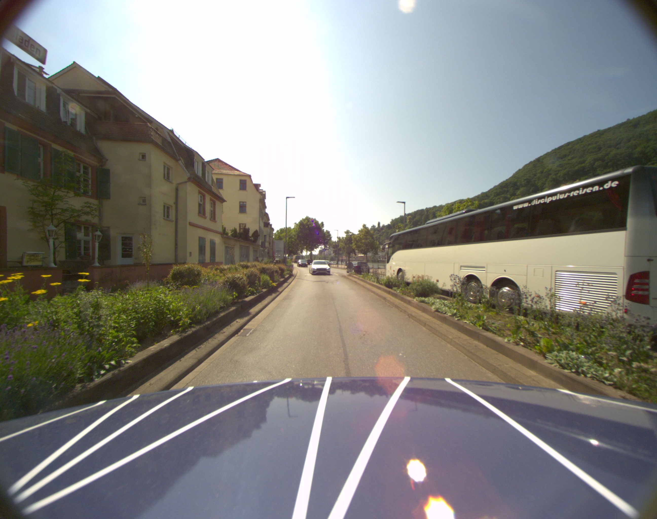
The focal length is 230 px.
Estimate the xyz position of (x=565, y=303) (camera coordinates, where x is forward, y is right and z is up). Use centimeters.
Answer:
(518, 529, -93)

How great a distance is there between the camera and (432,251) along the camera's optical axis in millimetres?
10694

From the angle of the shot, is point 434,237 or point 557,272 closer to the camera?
point 557,272

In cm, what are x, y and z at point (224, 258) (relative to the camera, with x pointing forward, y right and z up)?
(2321, -1061, 37)

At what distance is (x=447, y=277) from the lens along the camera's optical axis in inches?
371

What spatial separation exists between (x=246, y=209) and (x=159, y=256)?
78.3 feet

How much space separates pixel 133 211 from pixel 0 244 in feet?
16.5

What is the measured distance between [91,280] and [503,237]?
14932 mm

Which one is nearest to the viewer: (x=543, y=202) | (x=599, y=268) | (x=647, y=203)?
(x=647, y=203)

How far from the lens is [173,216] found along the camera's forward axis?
15443mm

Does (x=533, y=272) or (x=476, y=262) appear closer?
(x=533, y=272)

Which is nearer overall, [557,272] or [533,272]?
[557,272]

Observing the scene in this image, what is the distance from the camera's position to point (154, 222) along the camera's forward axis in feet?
44.6

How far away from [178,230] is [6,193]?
710cm

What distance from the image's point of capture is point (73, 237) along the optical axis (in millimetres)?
11361

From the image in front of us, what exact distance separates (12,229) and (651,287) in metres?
18.7

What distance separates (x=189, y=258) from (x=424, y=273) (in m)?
15.3

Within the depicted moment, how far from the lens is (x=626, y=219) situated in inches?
234

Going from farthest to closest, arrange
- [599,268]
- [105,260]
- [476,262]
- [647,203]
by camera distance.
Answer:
[105,260]
[476,262]
[599,268]
[647,203]

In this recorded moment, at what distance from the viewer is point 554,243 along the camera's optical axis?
17.9 ft

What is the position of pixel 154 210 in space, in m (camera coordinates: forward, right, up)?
(13.55, -10.26, 3.01)

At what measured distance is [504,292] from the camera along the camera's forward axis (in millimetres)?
6828

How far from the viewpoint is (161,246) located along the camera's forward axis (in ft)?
46.5
